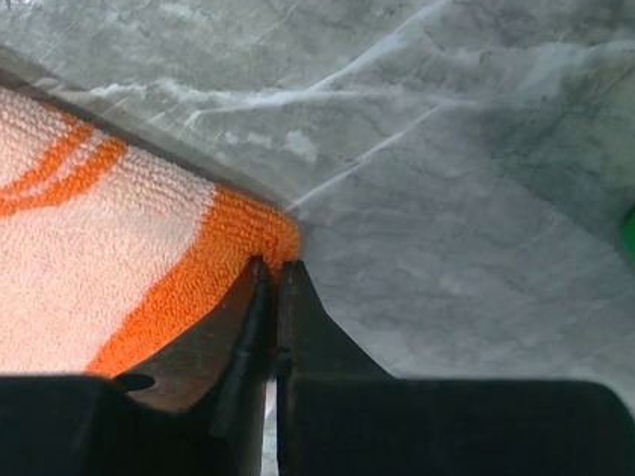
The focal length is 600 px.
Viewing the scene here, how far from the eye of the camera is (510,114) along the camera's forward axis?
0.438 feet

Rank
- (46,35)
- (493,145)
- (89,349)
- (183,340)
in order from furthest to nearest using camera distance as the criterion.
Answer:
(89,349) → (493,145) → (46,35) → (183,340)

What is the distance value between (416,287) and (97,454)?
0.132 m

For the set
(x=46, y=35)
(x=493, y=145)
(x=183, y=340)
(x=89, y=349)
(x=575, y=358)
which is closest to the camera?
(x=183, y=340)

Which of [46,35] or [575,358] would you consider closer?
[46,35]

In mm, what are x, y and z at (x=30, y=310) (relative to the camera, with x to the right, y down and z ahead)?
(-72, 18, 149)

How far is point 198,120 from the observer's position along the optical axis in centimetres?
12.8

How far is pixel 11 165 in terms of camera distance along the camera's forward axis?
126mm

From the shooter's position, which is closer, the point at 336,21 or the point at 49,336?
the point at 336,21

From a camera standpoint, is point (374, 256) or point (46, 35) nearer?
point (46, 35)

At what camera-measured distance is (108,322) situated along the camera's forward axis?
154mm

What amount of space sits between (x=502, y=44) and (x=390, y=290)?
69 millimetres

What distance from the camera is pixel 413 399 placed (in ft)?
0.112

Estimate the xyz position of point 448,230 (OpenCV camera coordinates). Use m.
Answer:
(0.033, -0.002, 0.151)

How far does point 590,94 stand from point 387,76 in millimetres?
46

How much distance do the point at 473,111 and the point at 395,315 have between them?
0.061 meters

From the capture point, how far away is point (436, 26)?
4.74 inches

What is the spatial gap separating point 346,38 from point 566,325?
107mm

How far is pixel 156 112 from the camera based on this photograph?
0.413 ft

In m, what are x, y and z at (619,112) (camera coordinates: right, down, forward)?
(0.069, -0.029, 0.136)

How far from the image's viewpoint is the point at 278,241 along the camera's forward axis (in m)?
0.145

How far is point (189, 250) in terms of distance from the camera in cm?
14.4
